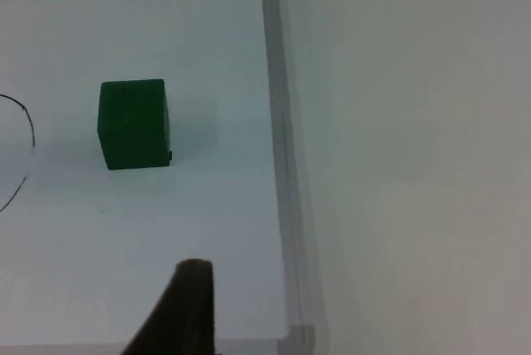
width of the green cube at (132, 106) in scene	5.0 centimeters.
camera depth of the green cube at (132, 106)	43.8 centimeters.
